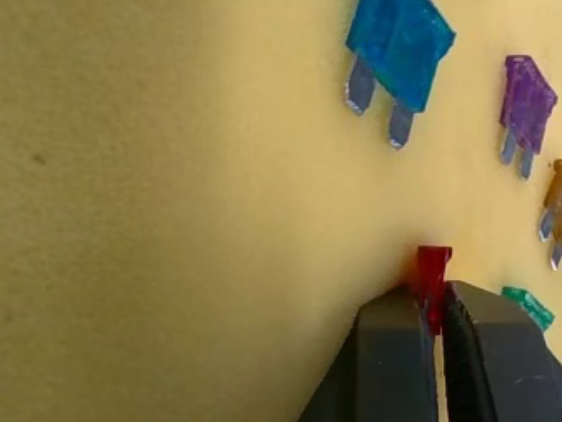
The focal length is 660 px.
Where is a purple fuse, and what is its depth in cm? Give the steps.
Pixel: (529, 100)
Edge pixels: (522, 177), (532, 61)
Size in the image = √((532 − 522)² + (177 − 61)²) = 116 px
Real size ≈ 2.4 cm
Distance from the camera = focal length × real size / size in the image = 660 × 2.4 / 116 = 13.7 cm
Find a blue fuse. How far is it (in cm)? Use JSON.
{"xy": [401, 37], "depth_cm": 9.3}
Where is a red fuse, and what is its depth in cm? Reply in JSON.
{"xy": [434, 259], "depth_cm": 10.1}
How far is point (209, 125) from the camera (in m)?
0.07
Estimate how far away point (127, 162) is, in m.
0.06
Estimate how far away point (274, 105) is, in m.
0.08
